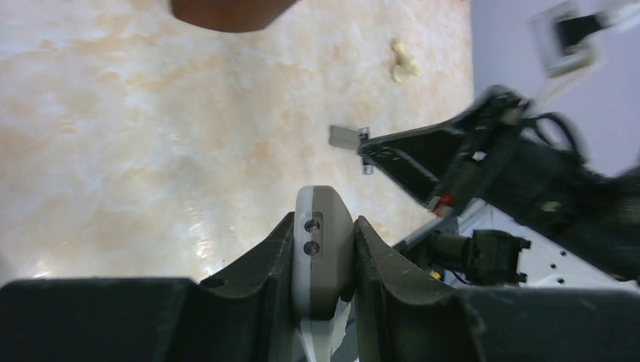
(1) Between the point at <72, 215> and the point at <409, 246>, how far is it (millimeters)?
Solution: Estimated: 437mm.
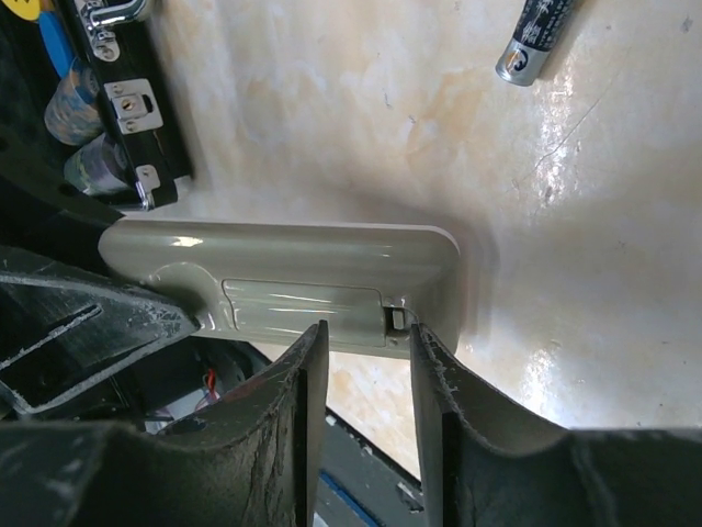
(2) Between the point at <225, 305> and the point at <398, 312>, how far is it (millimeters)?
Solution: Estimated: 63mm.
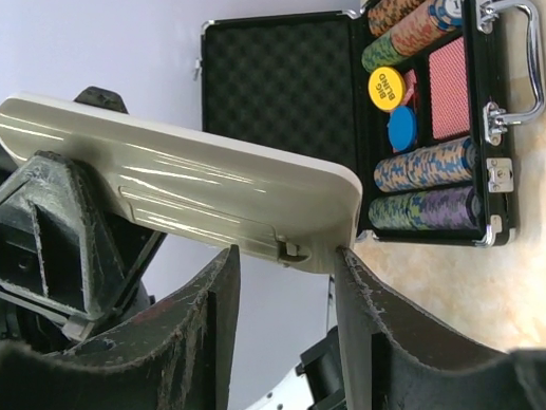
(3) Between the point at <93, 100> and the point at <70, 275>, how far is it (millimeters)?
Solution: Estimated: 76mm.
